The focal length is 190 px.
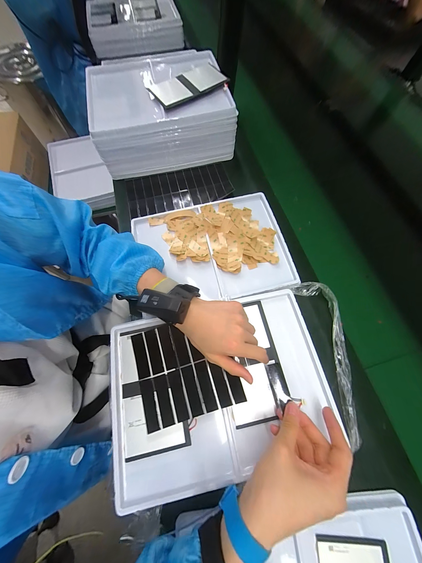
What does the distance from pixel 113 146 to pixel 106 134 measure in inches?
0.88

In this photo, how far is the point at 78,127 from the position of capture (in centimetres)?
110.2

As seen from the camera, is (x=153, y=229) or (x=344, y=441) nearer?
(x=344, y=441)

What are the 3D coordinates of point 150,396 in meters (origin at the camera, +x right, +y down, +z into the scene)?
(-0.091, 0.174, 0.289)

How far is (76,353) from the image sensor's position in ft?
1.030

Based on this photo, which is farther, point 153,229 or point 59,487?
point 153,229

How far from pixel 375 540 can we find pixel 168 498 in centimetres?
28.7

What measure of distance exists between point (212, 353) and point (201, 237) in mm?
247

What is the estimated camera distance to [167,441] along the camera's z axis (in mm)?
270

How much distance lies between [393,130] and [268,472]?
3.921 ft

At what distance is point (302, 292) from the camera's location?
0.372 meters

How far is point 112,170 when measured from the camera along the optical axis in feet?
1.583

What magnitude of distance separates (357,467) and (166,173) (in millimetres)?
710

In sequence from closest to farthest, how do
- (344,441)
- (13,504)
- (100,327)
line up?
1. (13,504)
2. (344,441)
3. (100,327)

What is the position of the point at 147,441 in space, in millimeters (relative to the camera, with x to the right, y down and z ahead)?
(-89, 227, 270)

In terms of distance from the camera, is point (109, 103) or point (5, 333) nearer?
point (5, 333)

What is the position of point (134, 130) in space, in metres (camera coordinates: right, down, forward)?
(-0.164, -0.324, 0.410)

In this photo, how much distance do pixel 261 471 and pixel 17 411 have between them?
10.25 inches

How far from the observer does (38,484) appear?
0.214 m

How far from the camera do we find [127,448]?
268 millimetres

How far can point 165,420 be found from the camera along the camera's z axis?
0.278m

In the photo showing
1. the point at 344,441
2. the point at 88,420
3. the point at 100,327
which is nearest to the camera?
the point at 344,441

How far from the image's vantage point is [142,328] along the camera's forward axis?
32.4cm
